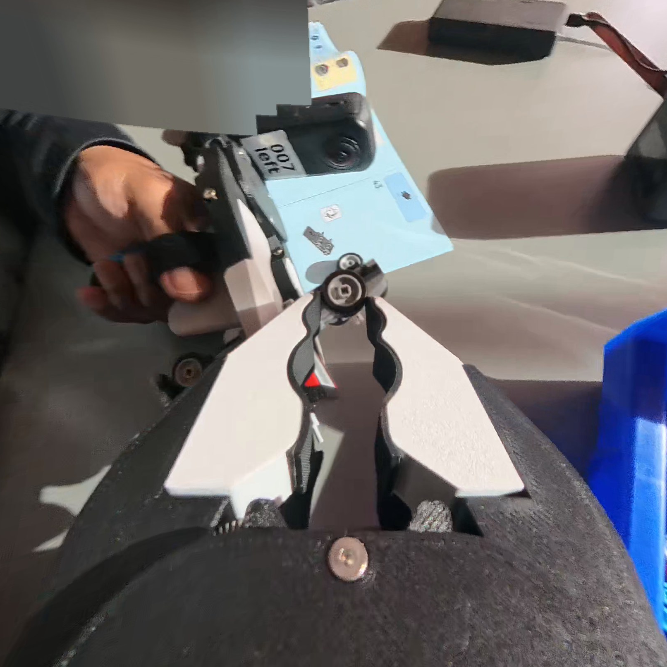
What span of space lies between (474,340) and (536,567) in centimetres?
18.0

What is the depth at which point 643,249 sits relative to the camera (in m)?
0.23

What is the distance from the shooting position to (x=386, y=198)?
0.28m

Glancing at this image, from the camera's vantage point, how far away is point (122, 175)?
182mm

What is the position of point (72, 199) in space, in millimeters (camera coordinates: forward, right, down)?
(203, -154, -79)

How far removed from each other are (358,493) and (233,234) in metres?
0.15

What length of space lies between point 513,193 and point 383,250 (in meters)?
0.12

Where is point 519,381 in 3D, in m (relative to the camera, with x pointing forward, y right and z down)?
(0.203, 0.117, 0.030)

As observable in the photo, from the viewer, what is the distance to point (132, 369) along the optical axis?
0.25 meters

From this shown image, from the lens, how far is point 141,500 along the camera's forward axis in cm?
6.3

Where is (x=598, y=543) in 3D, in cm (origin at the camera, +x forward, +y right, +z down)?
(5.5, 4.6, 3.6)

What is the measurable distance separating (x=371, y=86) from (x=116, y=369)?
1.165 feet

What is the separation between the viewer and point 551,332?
0.21 m

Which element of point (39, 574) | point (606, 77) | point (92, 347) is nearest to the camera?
point (39, 574)

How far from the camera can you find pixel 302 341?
0.343ft

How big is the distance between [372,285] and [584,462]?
0.15 metres

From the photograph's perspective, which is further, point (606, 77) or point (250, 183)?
point (606, 77)

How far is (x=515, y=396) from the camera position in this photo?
0.20 meters

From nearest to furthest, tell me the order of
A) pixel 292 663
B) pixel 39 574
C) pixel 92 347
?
pixel 292 663 → pixel 39 574 → pixel 92 347

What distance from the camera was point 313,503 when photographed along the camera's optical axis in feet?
0.64

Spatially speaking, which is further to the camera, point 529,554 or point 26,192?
point 26,192

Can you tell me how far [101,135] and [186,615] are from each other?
0.819 ft
